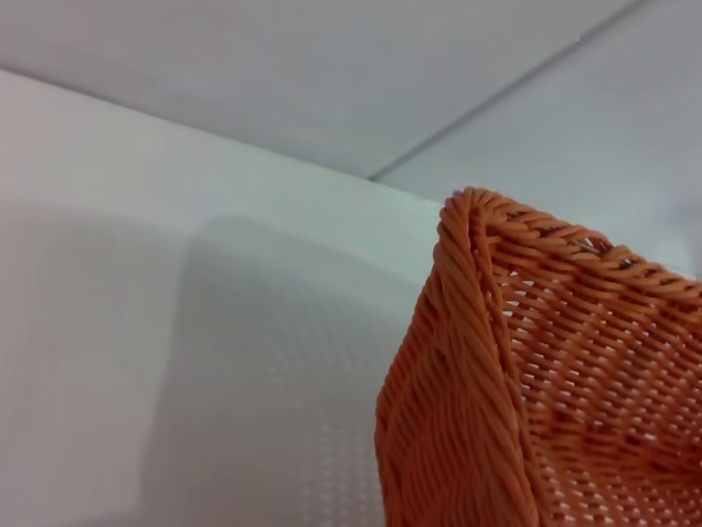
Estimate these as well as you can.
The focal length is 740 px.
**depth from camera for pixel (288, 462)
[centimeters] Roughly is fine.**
30cm from the camera.

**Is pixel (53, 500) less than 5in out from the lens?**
No

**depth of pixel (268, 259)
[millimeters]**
I'd say 348mm.

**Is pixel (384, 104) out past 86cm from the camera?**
No

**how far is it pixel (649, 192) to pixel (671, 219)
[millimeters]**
About 91mm, straight-line.

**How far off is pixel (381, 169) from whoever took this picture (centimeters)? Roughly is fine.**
45cm or so.

